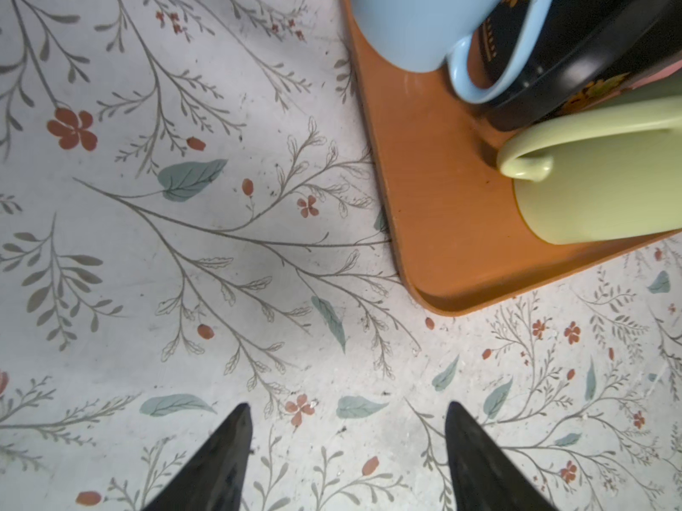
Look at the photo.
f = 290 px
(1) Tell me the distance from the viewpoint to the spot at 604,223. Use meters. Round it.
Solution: 0.17 meters
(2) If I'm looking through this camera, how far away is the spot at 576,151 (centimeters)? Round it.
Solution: 16 centimeters
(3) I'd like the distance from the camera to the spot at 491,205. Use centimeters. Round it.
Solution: 20 centimeters
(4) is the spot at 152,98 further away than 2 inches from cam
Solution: yes
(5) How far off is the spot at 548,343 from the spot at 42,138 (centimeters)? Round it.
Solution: 32 centimeters
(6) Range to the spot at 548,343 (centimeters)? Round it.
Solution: 21 centimeters
